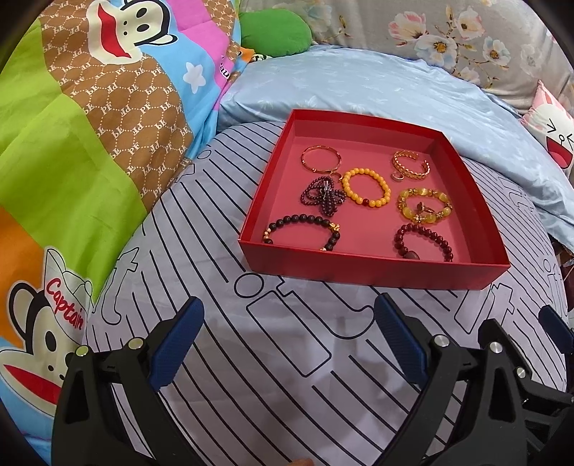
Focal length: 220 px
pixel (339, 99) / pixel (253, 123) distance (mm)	164
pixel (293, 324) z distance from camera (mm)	164
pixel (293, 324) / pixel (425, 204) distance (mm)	204
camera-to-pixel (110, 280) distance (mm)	193
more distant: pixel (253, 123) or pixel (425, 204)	pixel (253, 123)
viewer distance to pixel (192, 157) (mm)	330
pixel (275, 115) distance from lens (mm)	363
